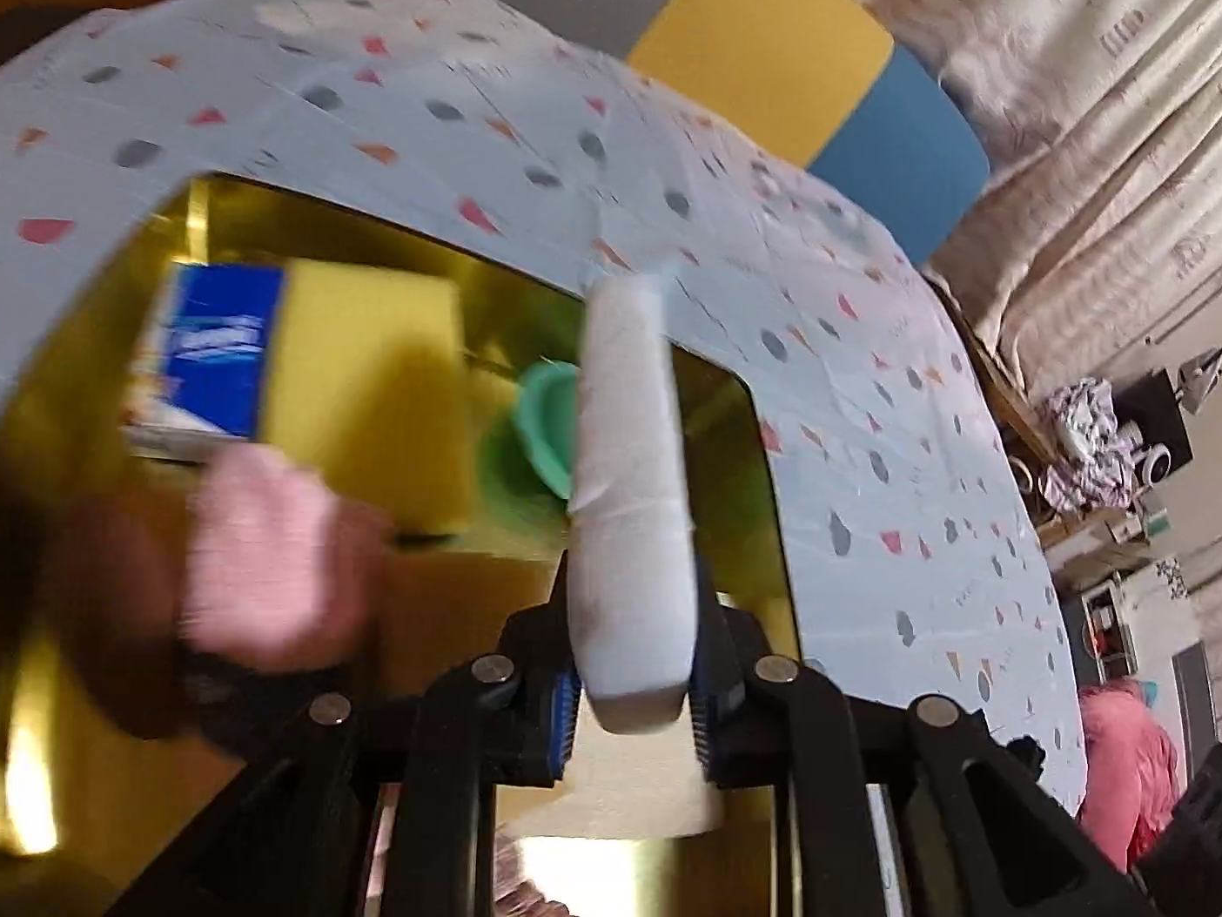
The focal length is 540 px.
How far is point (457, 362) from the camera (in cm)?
18.6
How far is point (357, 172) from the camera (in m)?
0.255
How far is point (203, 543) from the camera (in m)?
0.091
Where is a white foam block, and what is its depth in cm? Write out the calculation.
Location: (633, 513)
Edges: (569, 504), (689, 501)
Size in pixels = √((689 − 569)² + (504 − 501)²) = 120 px
Real size ≈ 1.8 cm
Distance from the camera = focal length × real size / size in pixels = 540 × 1.8 / 120 = 8.1 cm
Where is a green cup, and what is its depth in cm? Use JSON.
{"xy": [540, 426], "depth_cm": 20.5}
